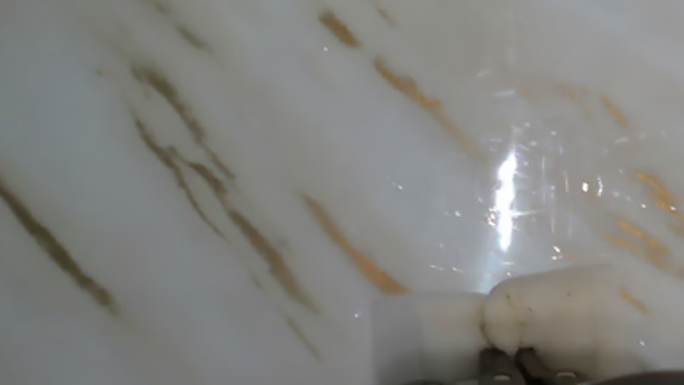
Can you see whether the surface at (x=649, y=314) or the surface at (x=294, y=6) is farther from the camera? The surface at (x=294, y=6)
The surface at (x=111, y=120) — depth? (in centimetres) 27.2 cm
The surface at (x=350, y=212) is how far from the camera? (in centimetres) 24.9 cm
